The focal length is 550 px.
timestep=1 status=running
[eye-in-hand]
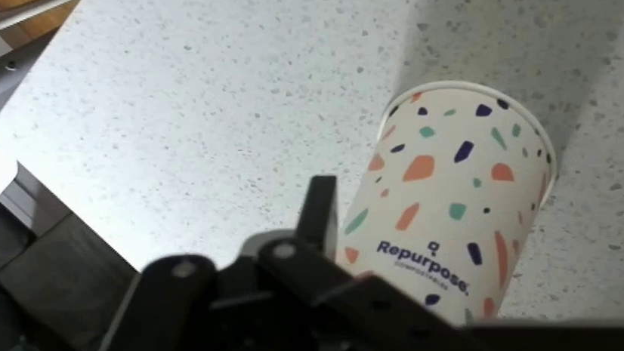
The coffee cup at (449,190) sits 20.0 cm from the camera.
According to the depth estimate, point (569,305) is 29.7 cm from the camera.
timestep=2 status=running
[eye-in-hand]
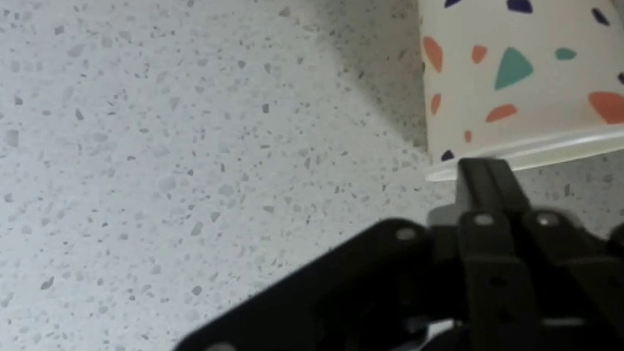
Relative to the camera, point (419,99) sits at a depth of 23.8 cm.
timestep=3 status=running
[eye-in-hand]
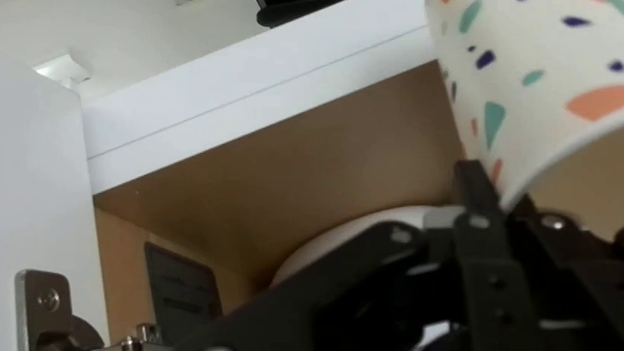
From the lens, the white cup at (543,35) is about 14.6 cm away.
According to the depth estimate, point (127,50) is 76.1 cm from the camera.
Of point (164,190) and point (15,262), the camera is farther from point (164,190).
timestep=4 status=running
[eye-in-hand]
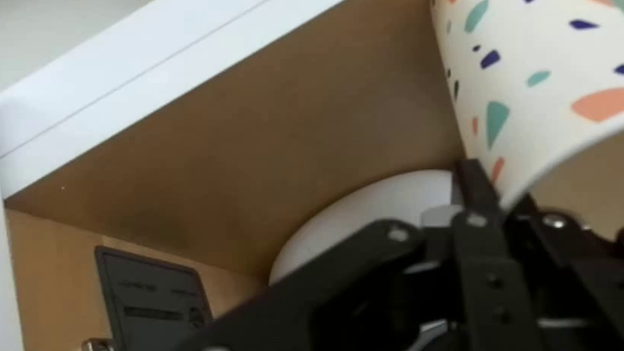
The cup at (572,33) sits 14.4 cm from the camera.
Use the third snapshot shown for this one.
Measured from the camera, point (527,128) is 13.6 cm away.
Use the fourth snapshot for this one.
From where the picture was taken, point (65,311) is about 22.9 cm away.
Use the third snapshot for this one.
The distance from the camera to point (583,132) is 12.2 cm.
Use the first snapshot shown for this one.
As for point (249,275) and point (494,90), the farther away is point (494,90).
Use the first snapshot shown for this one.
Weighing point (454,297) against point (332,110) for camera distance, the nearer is point (454,297).
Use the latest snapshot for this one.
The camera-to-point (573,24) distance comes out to 14.6 cm.
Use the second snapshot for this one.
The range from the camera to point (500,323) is 8.6 cm.
